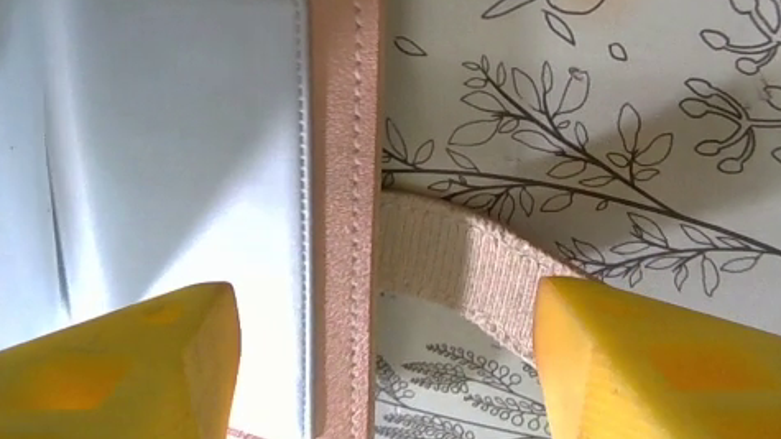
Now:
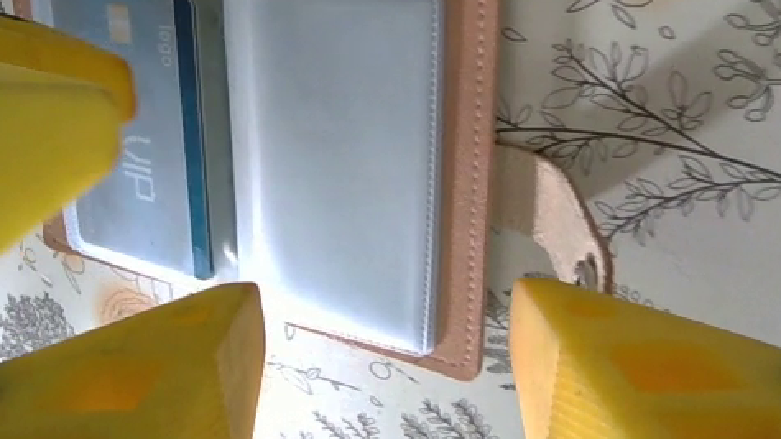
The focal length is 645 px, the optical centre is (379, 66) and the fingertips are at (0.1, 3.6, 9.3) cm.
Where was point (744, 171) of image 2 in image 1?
[710, 236]
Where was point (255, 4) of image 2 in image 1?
out of view
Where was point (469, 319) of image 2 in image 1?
[352, 409]
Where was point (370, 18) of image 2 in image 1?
[211, 22]
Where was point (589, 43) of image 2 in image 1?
[512, 62]
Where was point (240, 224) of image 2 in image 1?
[69, 267]
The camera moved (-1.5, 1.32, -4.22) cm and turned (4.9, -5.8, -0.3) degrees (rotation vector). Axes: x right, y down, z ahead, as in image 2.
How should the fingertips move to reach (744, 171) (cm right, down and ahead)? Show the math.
In image 1: (710, 236)
Lens distortion: small
With the camera's turn undone = (710, 236) rotated by (-4.9, 5.8, 0.3) degrees = (807, 311)
Disparity in y = 311 − 171 = 140 px
Pixels from centre = 311 − 66 = 245 px
Depth = (focal length × move down − pixels from centre × move ahead) / disparity = (645 × 1.32 − 245 × (-4.22)) / 140 = (851.4 − (-1033.9)) / 140 = 1885.3 / 140 = 13.5 cm
Right of the camera = (x − centre x) × depth / focal length = (744 − 379) × 13.5 / 645 = 7.6 cm
Down from the camera = (y − centre y) × depth / focal length = (171 − 66) × 13.5 / 645 = 2.2 cm
Offset = (right, down, depth) − fingertips = (7.6, 2.2, 13.5) − (0.1, 3.6, 9.3) = (7.5, -1.4, 4.2) cm
Between the fingers? no
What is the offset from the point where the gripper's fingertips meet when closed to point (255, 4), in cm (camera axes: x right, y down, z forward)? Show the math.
In image 1: out of view, so can't triangulate
Depth by eye ≈ 16.5 cm
Right of the camera = (x − centre x) × depth / focal length = (255 − 379) × 16.5 / 645 = -3.2 cm
Down from the camera = (y − centre y) × depth / focal length = (4 − 66) × 16.5 / 645 = -1.6 cm
Offset = (right, down, depth) − fingertips = (-3.2, -1.6, 16.5) − (0.1, 3.6, 9.3) = (-3.3, -5.2, 7.2) cm
Between the fingers? no
